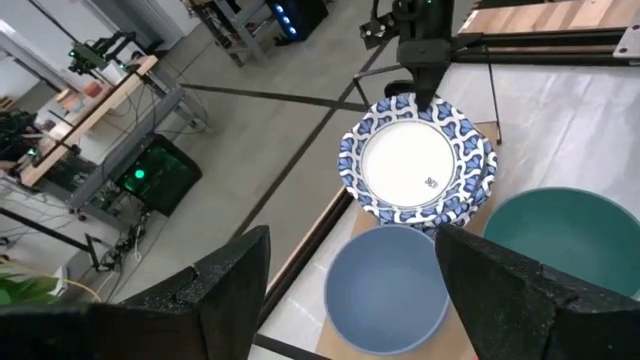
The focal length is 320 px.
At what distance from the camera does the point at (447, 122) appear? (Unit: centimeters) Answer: 44.0 cm
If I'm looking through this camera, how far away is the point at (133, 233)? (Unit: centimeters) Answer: 293.9 cm
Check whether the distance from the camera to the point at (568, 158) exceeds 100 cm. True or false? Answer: false
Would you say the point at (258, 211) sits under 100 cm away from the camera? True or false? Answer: false
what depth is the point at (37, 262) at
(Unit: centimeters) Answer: 304.8 cm
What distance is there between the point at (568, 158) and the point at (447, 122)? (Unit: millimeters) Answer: 205 mm
